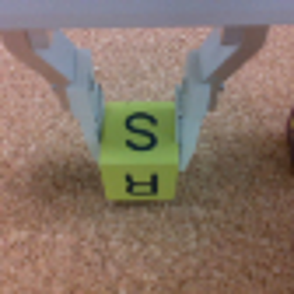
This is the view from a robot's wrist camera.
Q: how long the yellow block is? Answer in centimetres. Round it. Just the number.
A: 5
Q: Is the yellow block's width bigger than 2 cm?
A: Yes.
